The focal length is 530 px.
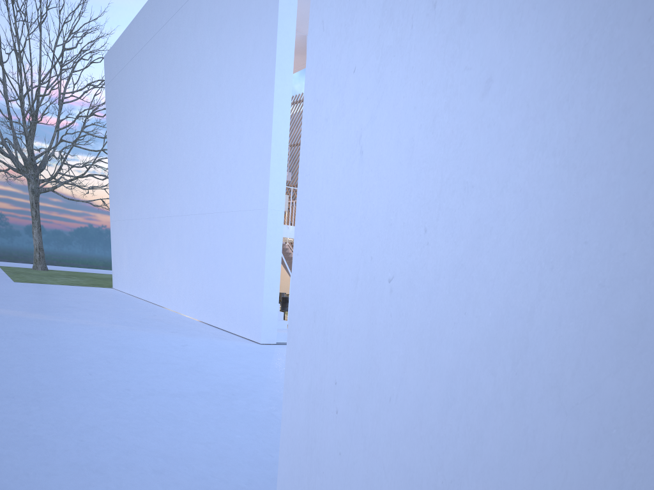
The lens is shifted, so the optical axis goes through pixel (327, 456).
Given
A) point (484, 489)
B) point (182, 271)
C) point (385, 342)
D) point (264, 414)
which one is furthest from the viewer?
point (182, 271)

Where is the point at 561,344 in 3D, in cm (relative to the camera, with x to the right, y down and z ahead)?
(31, -15, 70)

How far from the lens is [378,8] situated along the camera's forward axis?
0.92m

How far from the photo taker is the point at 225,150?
6.11 meters

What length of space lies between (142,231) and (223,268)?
3.81 metres

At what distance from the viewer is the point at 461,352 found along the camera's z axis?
0.84 metres

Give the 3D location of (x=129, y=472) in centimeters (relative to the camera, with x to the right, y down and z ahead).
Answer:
(-81, 7, 216)

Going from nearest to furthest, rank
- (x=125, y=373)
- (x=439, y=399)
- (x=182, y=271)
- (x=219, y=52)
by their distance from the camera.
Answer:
(x=439, y=399)
(x=125, y=373)
(x=219, y=52)
(x=182, y=271)

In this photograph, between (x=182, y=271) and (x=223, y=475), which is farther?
(x=182, y=271)

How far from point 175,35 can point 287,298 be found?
3701 mm

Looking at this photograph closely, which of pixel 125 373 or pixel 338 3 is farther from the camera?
pixel 125 373

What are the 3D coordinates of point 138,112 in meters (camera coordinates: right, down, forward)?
(-3.17, -5.77, 8.82)

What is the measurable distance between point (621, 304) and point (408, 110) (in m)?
0.52

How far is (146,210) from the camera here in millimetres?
8999

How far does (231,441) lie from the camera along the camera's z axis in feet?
8.71

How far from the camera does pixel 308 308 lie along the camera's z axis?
3.99 feet

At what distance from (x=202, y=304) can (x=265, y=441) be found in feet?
16.9

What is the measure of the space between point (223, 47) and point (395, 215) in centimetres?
659

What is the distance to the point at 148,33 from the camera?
796cm

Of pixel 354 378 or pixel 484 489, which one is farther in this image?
pixel 354 378

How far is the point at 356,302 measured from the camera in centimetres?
106

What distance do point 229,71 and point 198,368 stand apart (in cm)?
386

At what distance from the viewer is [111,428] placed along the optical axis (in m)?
2.66
